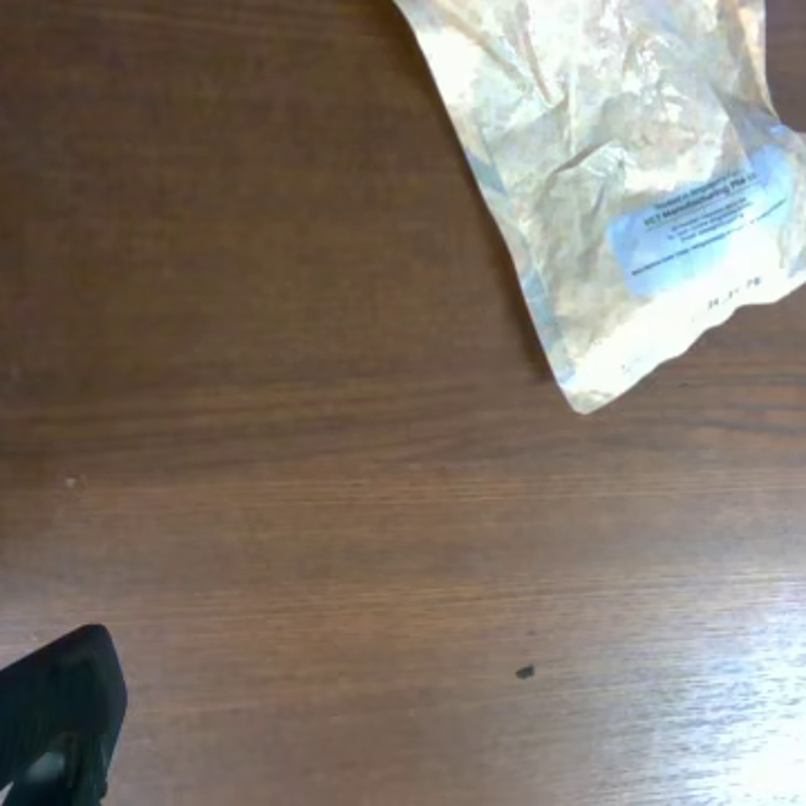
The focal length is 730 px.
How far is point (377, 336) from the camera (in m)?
0.301
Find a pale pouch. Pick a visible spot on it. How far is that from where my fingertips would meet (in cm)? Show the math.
Where the fingertips would meet: at (477, 661), depth: about 9.5 cm
Pale pouch: at (652, 182), depth: about 28.4 cm
Forward = object depth - fingertip depth = 28.4 - 9.5 = 18.9 cm
Right of the fingertips: about 6.7 cm
Down from the fingertips: about -12.1 cm
Total distance = sqrt(forward^2 + right^2 + down^2) = sqrt(18.9^2 + 6.7^2 + (-12.1)^2) = 23.4 cm
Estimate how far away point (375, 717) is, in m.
0.313
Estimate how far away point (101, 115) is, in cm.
27.8
